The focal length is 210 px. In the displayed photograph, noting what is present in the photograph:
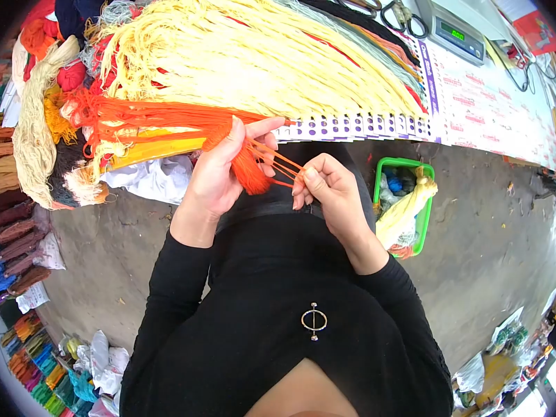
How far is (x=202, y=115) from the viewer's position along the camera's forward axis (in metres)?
0.327

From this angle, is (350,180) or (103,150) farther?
(103,150)

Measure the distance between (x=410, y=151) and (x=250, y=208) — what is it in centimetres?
92.3

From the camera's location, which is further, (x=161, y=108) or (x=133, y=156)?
(x=133, y=156)

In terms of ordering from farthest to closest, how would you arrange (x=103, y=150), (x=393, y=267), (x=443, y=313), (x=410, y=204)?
(x=443, y=313) > (x=410, y=204) > (x=103, y=150) > (x=393, y=267)

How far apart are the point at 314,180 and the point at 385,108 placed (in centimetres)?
20.6

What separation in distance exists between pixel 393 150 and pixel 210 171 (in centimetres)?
98.0

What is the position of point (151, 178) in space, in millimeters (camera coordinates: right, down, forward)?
(-559, -139, 822)

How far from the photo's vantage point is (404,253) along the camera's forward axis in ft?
2.964

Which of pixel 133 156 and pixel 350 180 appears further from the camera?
pixel 133 156

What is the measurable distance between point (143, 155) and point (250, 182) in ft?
0.926

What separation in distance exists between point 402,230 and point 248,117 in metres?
0.847

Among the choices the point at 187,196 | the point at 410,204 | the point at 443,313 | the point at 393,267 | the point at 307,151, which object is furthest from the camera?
the point at 443,313

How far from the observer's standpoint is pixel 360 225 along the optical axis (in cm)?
25.5

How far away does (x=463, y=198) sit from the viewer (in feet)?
3.173

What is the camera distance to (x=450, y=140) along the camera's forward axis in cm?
31.7

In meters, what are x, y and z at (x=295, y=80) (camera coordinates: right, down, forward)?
(0.026, -0.197, 0.285)

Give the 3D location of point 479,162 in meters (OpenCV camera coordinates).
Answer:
(1.321, -0.324, 0.908)

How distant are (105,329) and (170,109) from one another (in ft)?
8.400

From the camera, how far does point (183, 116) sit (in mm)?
333

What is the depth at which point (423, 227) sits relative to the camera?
88.0 centimetres

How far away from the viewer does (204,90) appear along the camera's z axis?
0.300m

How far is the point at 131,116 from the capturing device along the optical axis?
325 millimetres
